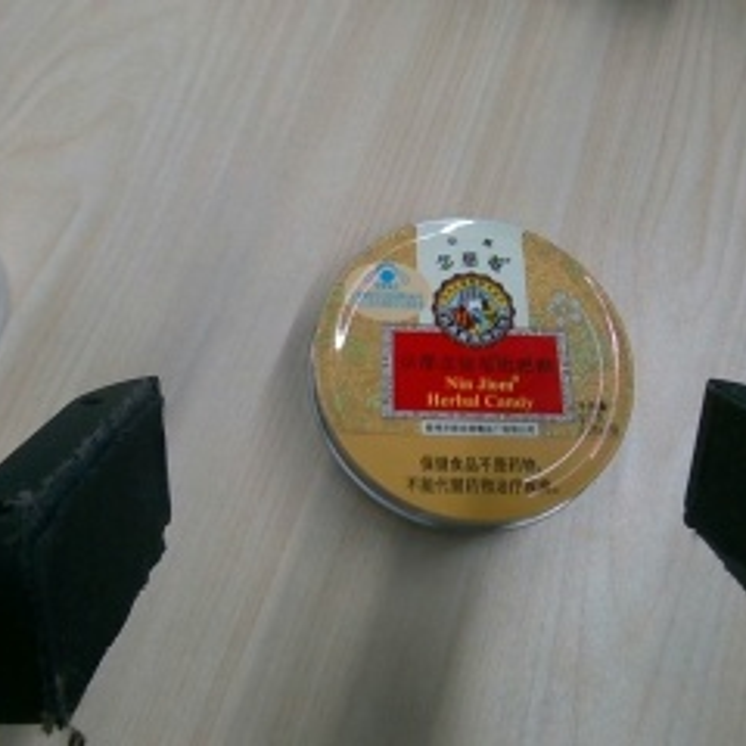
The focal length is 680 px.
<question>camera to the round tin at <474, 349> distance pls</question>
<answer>14.7 cm</answer>
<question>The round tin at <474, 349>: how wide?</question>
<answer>6.9 cm</answer>
